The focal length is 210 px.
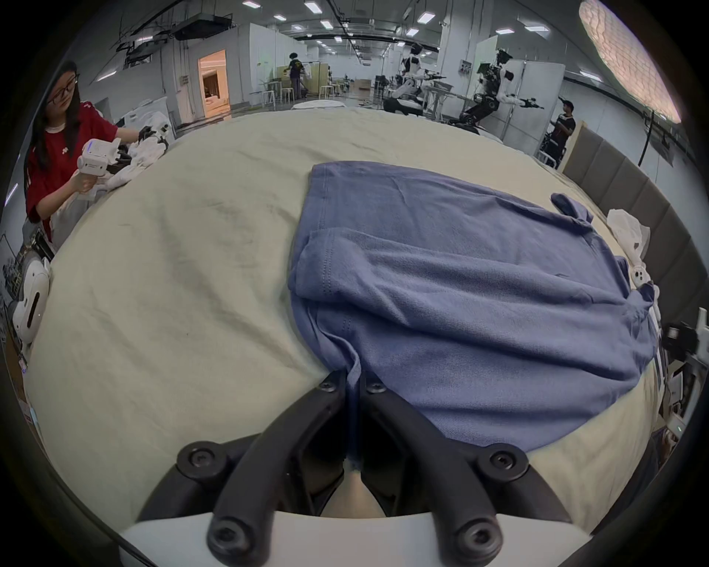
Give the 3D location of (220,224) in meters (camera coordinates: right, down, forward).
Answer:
(-0.126, -0.056, 0.166)

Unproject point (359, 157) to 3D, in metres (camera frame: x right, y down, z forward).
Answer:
(0.006, -0.182, 0.265)

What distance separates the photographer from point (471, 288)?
136mm

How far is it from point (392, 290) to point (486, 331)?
0.065m

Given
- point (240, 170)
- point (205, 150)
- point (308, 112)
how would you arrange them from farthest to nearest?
point (308, 112)
point (205, 150)
point (240, 170)

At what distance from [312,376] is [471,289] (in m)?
0.120

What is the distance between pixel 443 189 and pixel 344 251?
0.156m

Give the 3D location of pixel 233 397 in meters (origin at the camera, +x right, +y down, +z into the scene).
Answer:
(-0.065, 0.060, 0.088)

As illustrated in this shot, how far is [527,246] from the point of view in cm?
17.1

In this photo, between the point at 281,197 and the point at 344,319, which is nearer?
the point at 344,319

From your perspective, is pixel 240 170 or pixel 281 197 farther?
pixel 240 170

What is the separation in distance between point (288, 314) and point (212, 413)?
0.245 feet

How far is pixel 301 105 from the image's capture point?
2.988 feet

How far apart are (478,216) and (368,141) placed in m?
0.248

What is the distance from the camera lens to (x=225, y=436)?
75mm

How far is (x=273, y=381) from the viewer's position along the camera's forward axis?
97 millimetres

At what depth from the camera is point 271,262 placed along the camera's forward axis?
0.465ft

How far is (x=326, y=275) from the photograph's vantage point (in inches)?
4.71

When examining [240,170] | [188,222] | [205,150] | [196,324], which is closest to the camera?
[196,324]

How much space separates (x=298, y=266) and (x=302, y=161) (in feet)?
0.650

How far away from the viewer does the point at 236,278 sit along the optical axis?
0.434ft

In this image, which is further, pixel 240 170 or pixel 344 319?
pixel 240 170

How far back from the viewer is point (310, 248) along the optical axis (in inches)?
5.34
